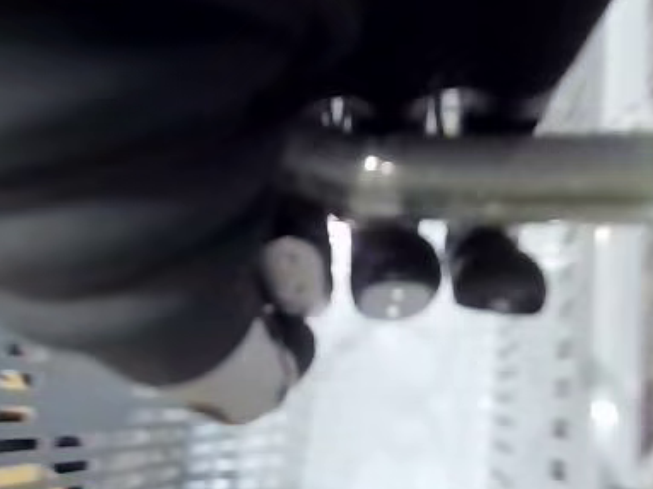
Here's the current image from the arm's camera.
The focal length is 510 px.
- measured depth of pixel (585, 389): 15 centimetres
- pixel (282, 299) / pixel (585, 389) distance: 11 centimetres
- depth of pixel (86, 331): 6 centimetres
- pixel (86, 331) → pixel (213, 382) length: 3 centimetres
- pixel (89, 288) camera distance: 6 centimetres
